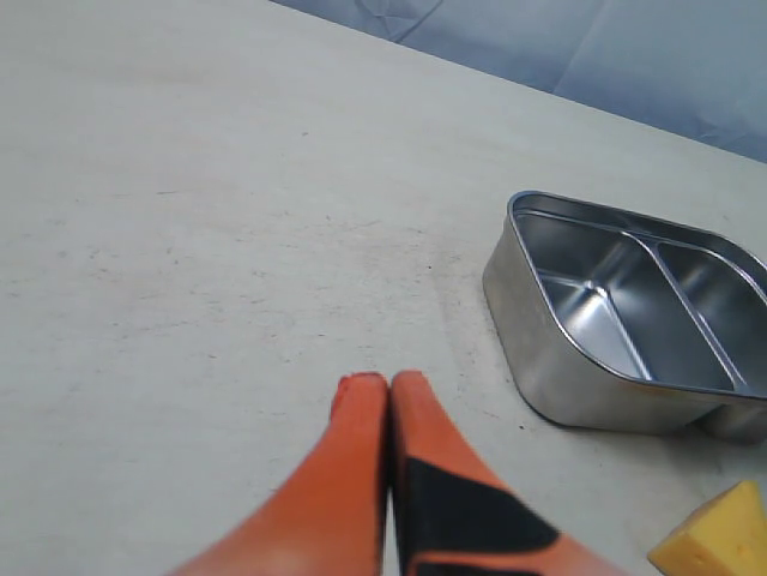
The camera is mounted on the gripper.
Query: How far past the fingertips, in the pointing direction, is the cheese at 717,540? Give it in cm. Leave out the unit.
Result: 11
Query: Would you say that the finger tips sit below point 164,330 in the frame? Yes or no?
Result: Yes
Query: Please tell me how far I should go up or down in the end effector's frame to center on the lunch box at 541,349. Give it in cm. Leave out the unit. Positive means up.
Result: -8
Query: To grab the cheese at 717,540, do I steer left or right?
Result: right
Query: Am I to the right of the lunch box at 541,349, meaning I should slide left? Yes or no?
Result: No
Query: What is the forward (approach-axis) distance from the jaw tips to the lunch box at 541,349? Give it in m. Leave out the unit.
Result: 0.17
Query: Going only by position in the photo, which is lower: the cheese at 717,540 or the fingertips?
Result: The cheese at 717,540
